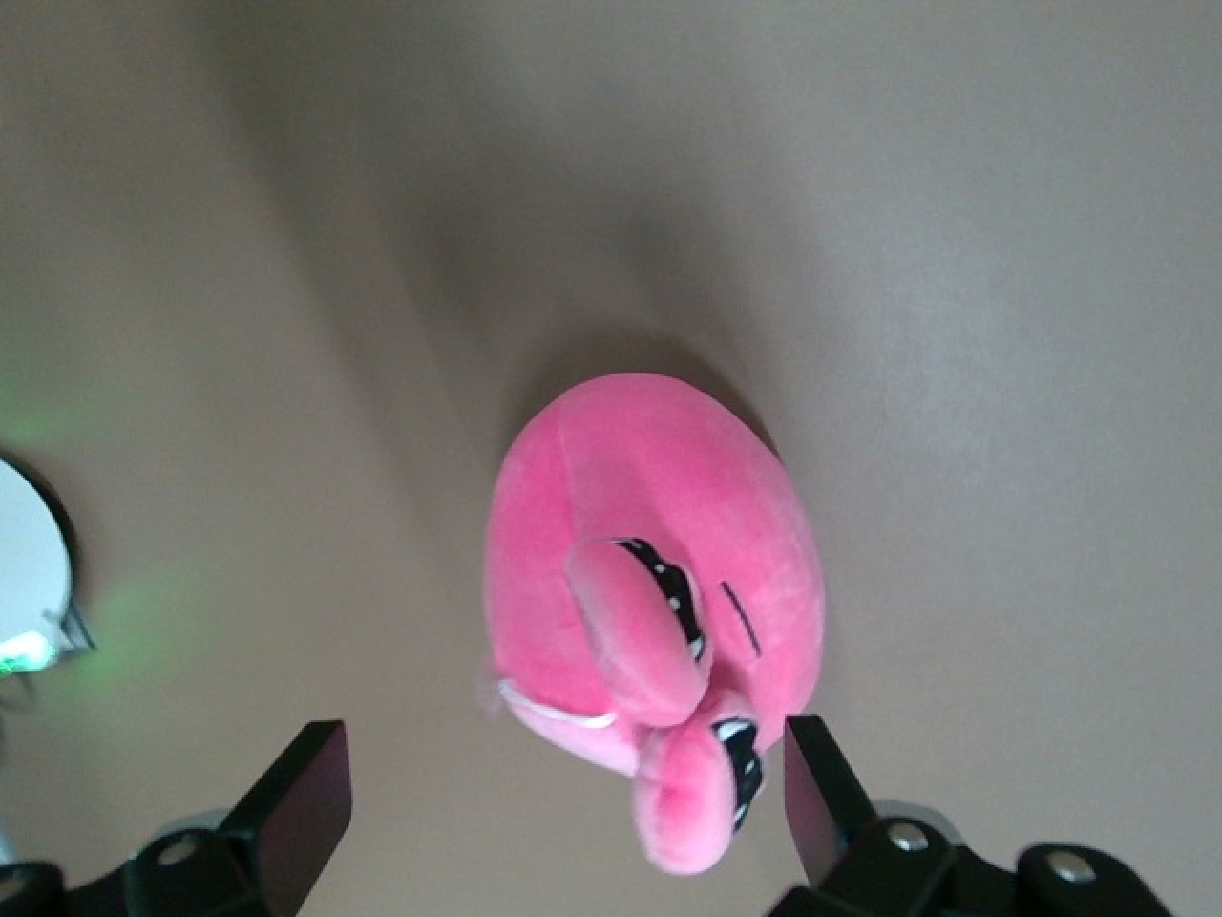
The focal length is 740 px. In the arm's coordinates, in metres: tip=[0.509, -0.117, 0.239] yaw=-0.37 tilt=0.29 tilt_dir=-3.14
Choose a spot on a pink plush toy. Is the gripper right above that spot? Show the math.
Pink plush toy: pixel (655, 581)
Spot straight below the gripper: (625, 628)
Error right in the picture: about 0.005 m
Error up in the picture: about 0.006 m
Picture right, in the arm's axes = (cos(yaw), sin(yaw)) = (cos(-0.37), sin(-0.37)) = (0.932, -0.362)
Picture up, in the arm's axes = (-sin(yaw), cos(yaw)) = (0.362, 0.932)
Move = error right * picture right + error up * picture up = 0.005 * (0.932, -0.362) + 0.006 * (0.362, 0.932) = (0.007, 0.004) m
Target = tip + move = (0.509, -0.117) + (0.007, 0.004) = (0.516, -0.113) m
Length of the move = sqrt(0.007^2 + 0.004^2) = 0.008 m
Lined up (within 0.02 m)? 0.008 < 0.02, so yes
